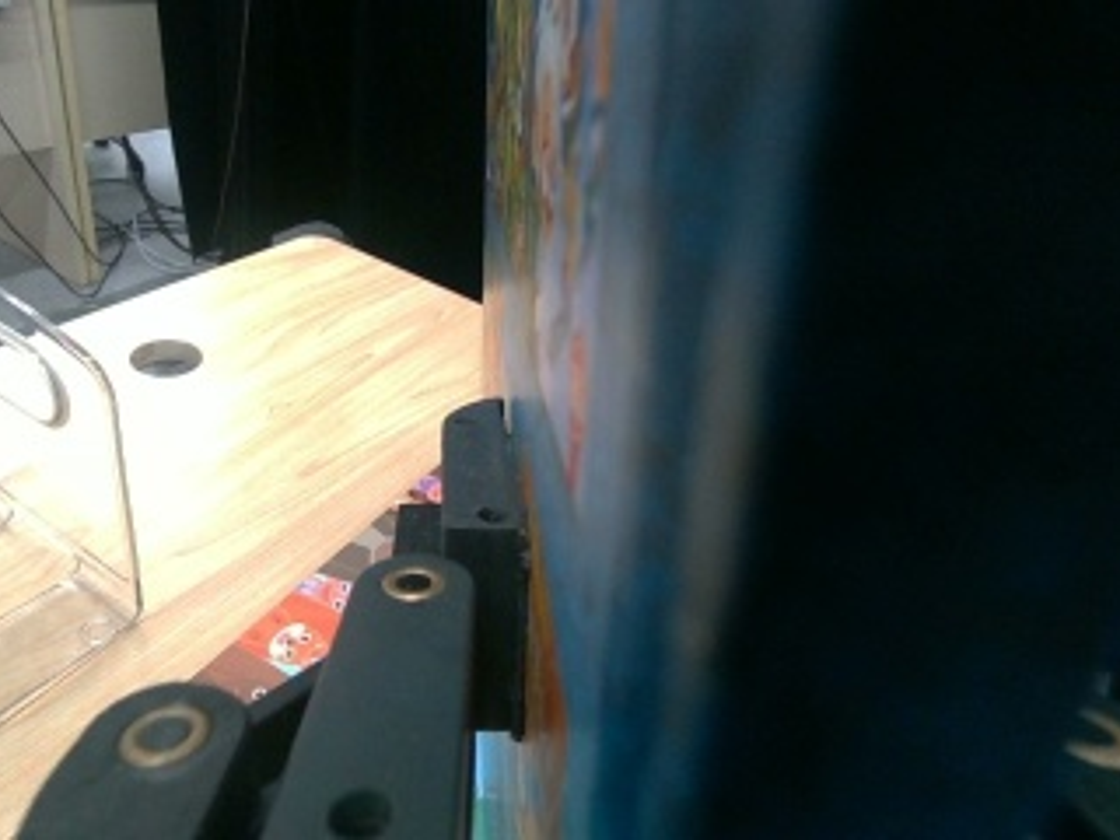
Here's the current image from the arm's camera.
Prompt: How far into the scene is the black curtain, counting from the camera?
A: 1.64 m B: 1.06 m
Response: A: 1.64 m

